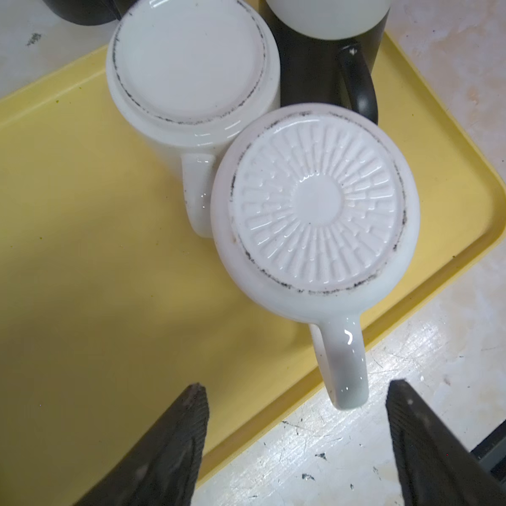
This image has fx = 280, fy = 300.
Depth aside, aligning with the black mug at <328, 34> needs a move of 0.02 m to the right and 0.11 m up.
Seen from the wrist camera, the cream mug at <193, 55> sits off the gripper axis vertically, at 0.10 m up.
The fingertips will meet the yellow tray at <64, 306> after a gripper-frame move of 0.15 m to the left, 0.03 m down and 0.09 m forward.
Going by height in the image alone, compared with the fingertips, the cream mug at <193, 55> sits higher.
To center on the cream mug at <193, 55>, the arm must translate left.
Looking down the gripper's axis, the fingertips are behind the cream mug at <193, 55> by 0.09 m.
